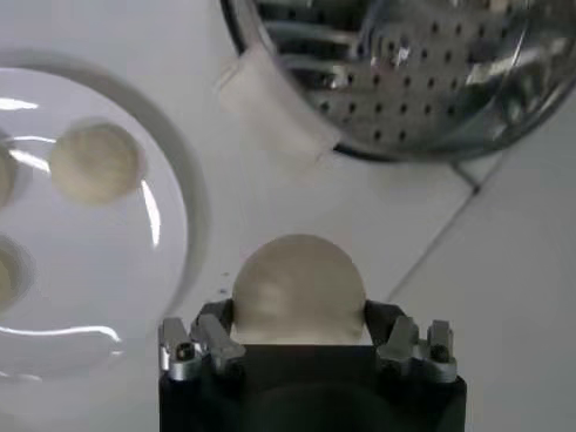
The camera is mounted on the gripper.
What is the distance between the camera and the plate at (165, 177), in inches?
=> 15.9in
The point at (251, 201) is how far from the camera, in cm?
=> 45.8cm
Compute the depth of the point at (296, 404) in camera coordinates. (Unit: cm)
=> 12.7cm
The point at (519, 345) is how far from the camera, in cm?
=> 60.8cm
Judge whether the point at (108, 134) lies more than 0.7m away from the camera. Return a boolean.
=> false
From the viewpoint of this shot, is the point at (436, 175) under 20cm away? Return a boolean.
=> false
